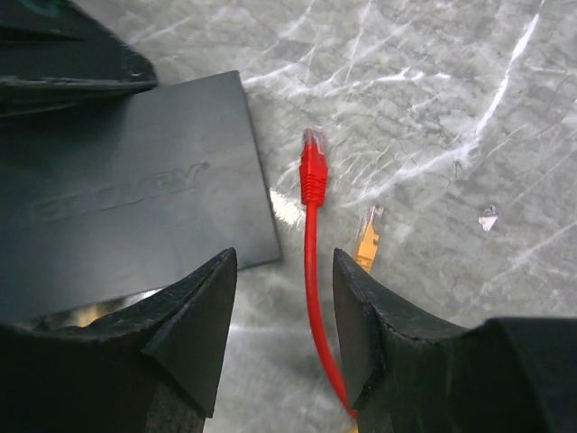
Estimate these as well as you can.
front-most of the switch at x=135, y=189, the spot at pixel x=307, y=94 ... switch at x=135, y=189
Euclidean distance the red plug at x=313, y=170 to the switch at x=135, y=189 (cm) ... 9
the spot at pixel x=246, y=373 depth estimate (cm) ... 19
